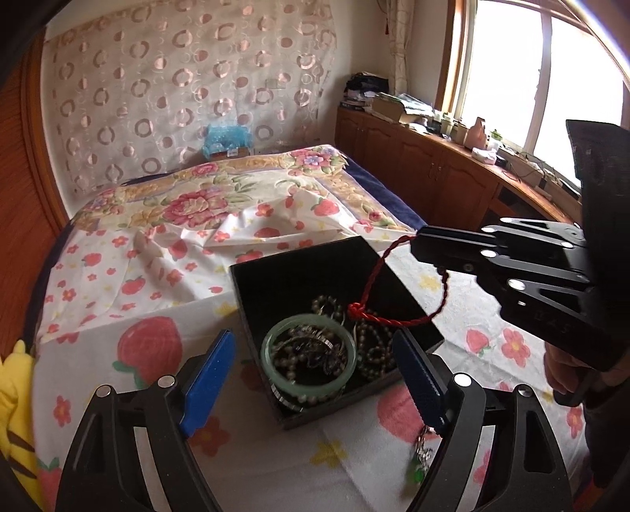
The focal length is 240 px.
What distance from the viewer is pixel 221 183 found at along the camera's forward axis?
98.5cm

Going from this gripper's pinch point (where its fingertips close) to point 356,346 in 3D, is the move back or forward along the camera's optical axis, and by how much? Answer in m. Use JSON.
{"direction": "forward", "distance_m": 0.073}

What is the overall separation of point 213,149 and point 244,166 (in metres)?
0.710

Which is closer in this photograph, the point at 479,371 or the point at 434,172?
the point at 479,371

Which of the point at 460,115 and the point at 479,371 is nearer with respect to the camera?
the point at 479,371

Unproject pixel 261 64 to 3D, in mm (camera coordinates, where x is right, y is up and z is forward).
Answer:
(-391, 1507, 1289)

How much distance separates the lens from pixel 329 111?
5.901 feet

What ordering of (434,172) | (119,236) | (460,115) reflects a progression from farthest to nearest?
(460,115), (434,172), (119,236)

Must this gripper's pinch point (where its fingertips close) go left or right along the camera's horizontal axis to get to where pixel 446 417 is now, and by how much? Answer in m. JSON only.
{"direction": "right", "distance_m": 0.042}

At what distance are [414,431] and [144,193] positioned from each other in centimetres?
124.4

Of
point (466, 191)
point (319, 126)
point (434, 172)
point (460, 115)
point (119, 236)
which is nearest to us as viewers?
point (119, 236)

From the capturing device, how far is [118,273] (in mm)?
552

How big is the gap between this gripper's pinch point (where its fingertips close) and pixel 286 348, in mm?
66

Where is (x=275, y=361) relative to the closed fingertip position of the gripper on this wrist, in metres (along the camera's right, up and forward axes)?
(-0.030, -0.039, 0.049)

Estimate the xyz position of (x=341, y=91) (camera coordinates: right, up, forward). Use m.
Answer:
(0.234, 1.540, 1.703)

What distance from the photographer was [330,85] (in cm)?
161.5

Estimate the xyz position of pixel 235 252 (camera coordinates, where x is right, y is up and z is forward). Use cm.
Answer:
(-22.5, 4.5, 66.8)

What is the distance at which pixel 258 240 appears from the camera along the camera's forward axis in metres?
0.691

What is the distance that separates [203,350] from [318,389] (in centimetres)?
11.0

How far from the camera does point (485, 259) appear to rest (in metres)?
0.104

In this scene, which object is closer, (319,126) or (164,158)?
(164,158)

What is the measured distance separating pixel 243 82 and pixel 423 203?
1.566 metres

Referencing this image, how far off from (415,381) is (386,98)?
181.3 cm

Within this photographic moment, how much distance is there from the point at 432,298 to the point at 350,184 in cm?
90.5

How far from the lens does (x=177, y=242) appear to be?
2.167 feet

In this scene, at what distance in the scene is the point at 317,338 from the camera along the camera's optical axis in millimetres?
176

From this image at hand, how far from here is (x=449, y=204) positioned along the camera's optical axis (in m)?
1.228
